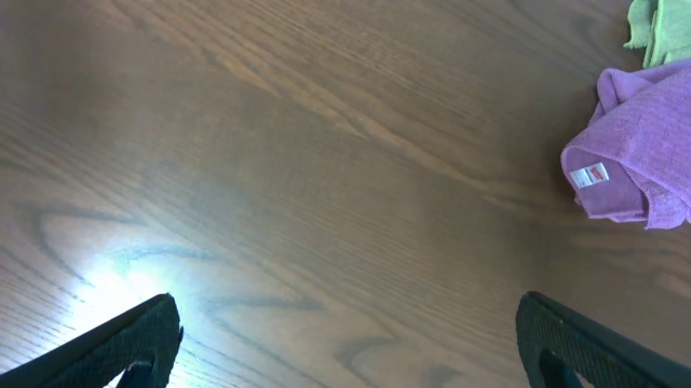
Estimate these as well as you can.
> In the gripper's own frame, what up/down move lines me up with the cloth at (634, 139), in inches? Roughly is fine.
down by 1
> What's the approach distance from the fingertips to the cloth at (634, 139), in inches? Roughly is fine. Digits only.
11
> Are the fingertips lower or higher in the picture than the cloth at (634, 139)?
lower
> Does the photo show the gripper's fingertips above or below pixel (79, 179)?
below
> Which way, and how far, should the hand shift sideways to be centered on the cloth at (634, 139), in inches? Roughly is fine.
right by 12
